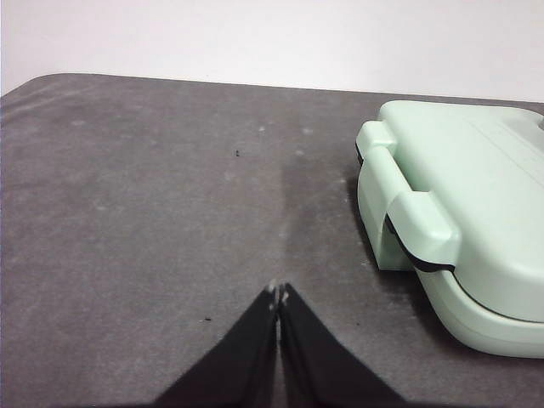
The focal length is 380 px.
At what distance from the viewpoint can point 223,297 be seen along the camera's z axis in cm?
27.2

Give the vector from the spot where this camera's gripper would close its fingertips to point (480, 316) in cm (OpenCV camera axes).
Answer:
(10.9, 3.2, 8.8)

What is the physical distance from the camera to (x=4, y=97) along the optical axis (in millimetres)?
560

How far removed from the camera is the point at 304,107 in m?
0.61

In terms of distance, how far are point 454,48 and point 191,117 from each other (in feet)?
1.55

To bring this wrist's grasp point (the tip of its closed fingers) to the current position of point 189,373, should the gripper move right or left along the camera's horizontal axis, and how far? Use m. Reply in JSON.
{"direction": "left", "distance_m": 0.018}

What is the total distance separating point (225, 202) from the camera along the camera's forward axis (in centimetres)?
37.0

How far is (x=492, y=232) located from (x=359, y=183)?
0.15 m

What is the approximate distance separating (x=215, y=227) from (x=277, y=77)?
431 mm

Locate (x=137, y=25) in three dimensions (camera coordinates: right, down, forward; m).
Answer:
(-0.228, -0.290, 0.628)

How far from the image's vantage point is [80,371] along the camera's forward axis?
0.720 feet

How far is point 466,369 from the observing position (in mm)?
239

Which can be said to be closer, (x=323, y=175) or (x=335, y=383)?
(x=335, y=383)

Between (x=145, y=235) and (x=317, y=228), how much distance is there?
0.15 m

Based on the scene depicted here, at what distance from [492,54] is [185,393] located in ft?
2.58

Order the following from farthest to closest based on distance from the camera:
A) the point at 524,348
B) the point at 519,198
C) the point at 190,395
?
the point at 519,198, the point at 524,348, the point at 190,395

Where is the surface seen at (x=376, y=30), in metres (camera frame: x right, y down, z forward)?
(0.164, -0.293, 0.652)

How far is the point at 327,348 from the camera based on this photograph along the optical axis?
0.08 meters

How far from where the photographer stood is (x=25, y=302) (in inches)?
10.09

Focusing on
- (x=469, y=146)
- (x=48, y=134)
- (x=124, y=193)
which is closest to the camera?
(x=469, y=146)

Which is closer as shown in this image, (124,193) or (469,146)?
(469,146)

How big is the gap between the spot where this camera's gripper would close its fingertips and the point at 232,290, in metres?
0.16

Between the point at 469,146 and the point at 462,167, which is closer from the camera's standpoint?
the point at 462,167

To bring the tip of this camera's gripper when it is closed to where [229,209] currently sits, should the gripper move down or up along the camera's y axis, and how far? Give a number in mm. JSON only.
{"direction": "up", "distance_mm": 25}

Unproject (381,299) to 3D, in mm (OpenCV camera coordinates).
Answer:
(75, 69, 281)

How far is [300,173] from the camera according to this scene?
0.43 m

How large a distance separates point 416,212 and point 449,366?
0.10 metres
